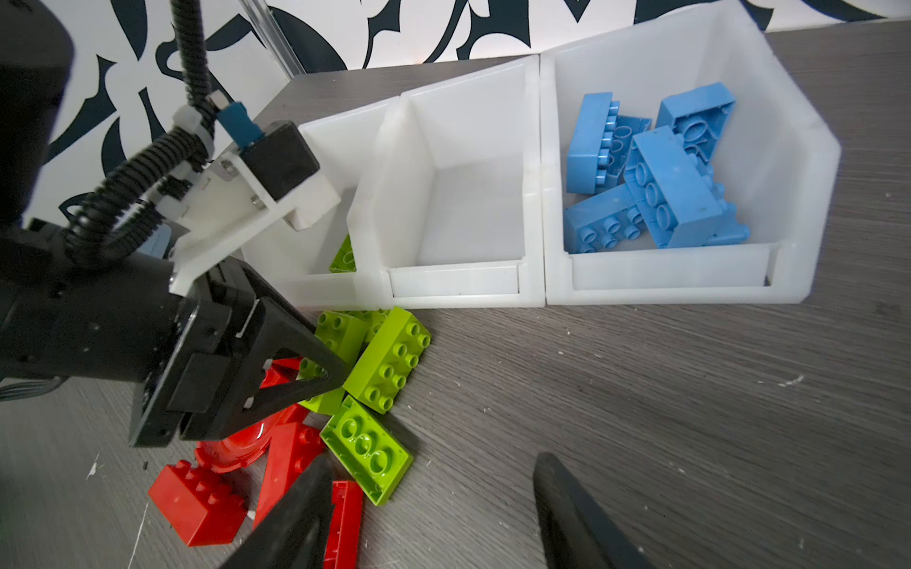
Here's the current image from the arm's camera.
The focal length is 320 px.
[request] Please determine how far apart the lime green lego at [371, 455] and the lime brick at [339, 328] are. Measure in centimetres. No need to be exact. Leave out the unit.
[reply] 8
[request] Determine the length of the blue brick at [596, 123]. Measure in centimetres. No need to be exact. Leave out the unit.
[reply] 7
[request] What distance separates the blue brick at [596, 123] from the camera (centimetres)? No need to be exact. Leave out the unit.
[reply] 22
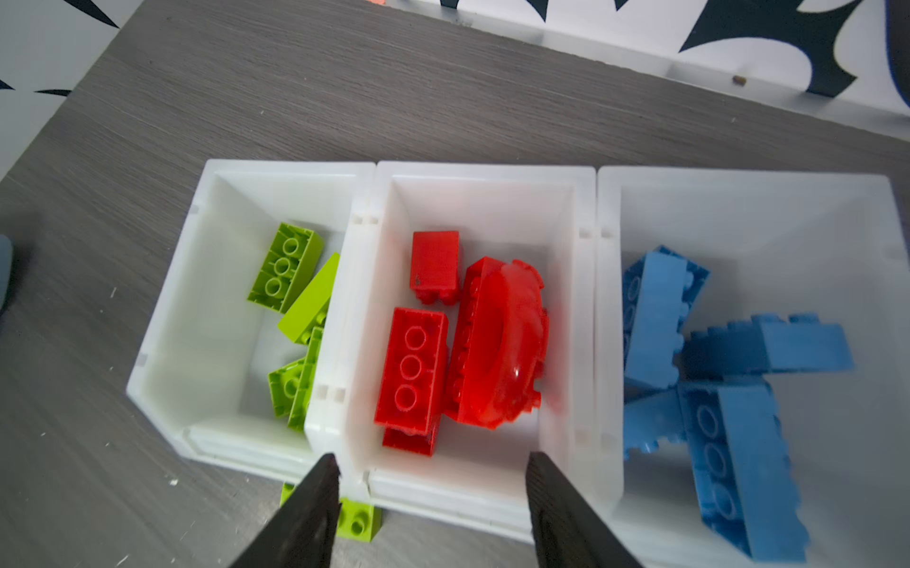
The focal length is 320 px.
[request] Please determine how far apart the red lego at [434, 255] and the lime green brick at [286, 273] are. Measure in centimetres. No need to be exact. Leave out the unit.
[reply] 12
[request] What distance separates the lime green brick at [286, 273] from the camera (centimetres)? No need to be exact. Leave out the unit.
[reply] 24
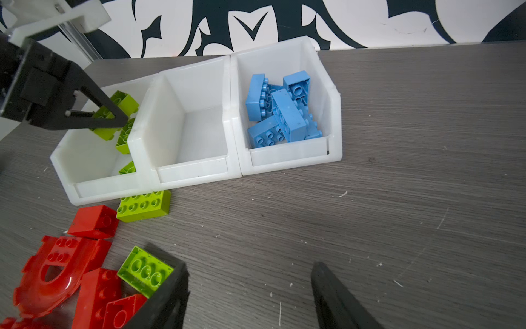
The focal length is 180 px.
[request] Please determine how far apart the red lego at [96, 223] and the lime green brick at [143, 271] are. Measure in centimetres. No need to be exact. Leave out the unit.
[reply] 9
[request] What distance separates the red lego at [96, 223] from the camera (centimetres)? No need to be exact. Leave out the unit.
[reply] 23
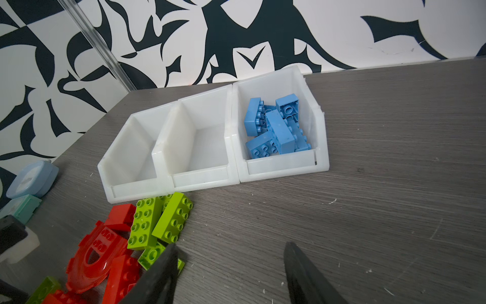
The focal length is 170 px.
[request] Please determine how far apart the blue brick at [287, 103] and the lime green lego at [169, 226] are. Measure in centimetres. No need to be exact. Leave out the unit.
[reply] 24
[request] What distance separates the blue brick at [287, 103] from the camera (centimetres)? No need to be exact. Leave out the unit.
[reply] 27
